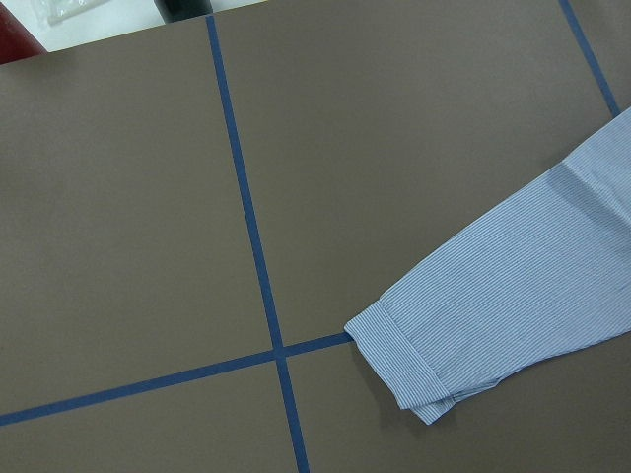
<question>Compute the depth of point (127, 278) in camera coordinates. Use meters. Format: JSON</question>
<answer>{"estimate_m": 0.463}</answer>
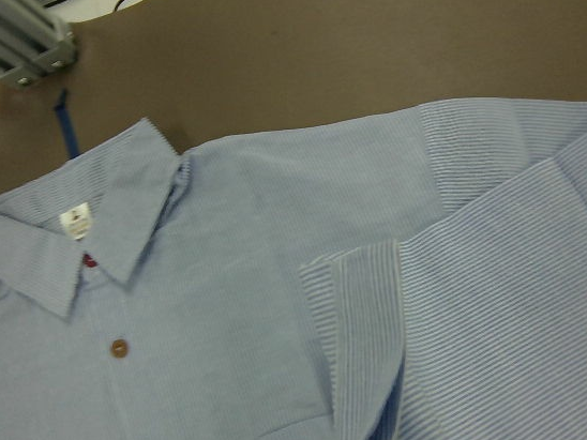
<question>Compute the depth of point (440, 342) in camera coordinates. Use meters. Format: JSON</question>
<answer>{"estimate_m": 0.291}</answer>
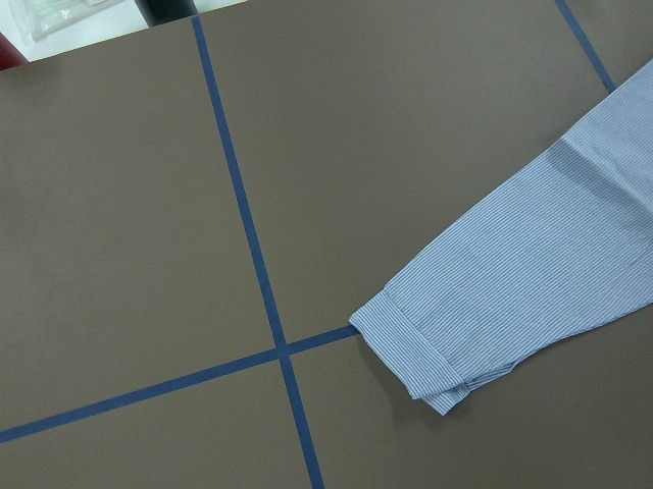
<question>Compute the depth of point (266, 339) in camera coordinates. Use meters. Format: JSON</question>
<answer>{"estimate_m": 0.434}</answer>
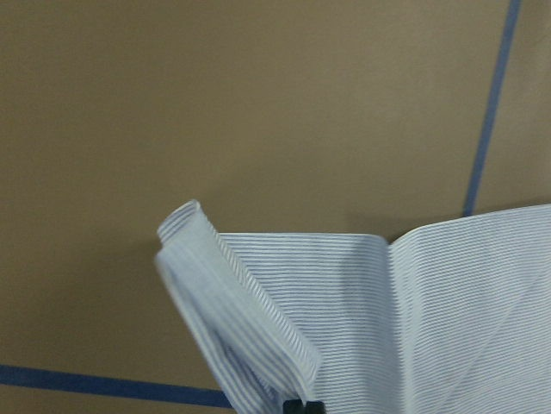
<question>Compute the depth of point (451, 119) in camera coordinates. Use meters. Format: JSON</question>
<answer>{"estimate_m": 0.297}</answer>
